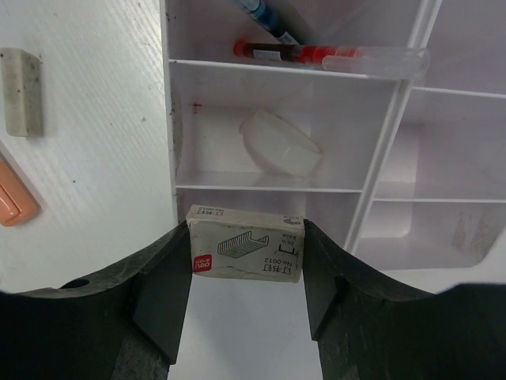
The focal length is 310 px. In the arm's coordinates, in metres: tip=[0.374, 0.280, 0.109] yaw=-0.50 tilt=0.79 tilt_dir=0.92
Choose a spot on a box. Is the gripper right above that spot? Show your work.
Box: pixel (236, 245)
Where the gripper would land: (247, 227)
Gap right in the image ≈ -0.007 m
Gap up in the image ≈ -0.005 m
Image right, in the arm's axes = (cos(yaw), sin(yaw)) = (cos(-0.50), sin(-0.50)) = (0.878, -0.479)
Image up, in the arm's axes = (-sin(yaw), cos(yaw)) = (0.479, 0.878)
Move = gap right * image right + gap up * image up = -0.007 * (0.878, -0.479) + (-0.005) * (0.479, 0.878) = (-0.009, -0.001) m
Target = tip + move = (0.374, 0.280) + (-0.009, -0.001) = (0.365, 0.279) m
Distance to move = sqrt((-0.009)^2 + (-0.001)^2) = 0.009 m
Lined up (within 0.02 m)? 0.009 < 0.02, so yes
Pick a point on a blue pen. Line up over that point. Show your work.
Blue pen: pixel (287, 35)
Where the gripper would land: (247, 227)
Gap right in the image ≈ 0.025 m
Gap up in the image ≈ 0.101 m
Image right, in the arm's axes = (cos(yaw), sin(yaw)) = (cos(-0.50), sin(-0.50)) = (0.878, -0.479)
Image up, in the arm's axes = (-sin(yaw), cos(yaw)) = (0.479, 0.878)
Move = gap right * image right + gap up * image up = 0.025 * (0.878, -0.479) + 0.101 * (0.479, 0.878) = (0.070, 0.077) m
Target = tip + move = (0.374, 0.280) + (0.070, 0.077) = (0.444, 0.357) m
Distance to move = sqrt(0.070^2 + 0.077^2) = 0.104 m
Lined up before moving (within 0.02 m)? 0.104 >= 0.02, so no
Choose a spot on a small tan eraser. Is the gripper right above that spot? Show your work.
Small tan eraser: pixel (20, 65)
Where the gripper would land: (247, 227)
Gap right in the image ≈ -0.136 m
Gap up in the image ≈ 0.090 m
Image right, in the arm's axes = (cos(yaw), sin(yaw)) = (cos(-0.50), sin(-0.50)) = (0.878, -0.479)
Image up, in the arm's axes = (-sin(yaw), cos(yaw)) = (0.479, 0.878)
Move = gap right * image right + gap up * image up = -0.136 * (0.878, -0.479) + 0.090 * (0.479, 0.878) = (-0.076, 0.144) m
Target = tip + move = (0.374, 0.280) + (-0.076, 0.144) = (0.298, 0.424) m
Distance to move = sqrt((-0.076)^2 + 0.144^2) = 0.163 m
Lined up (within 0.02 m)? 0.163 >= 0.02, so no
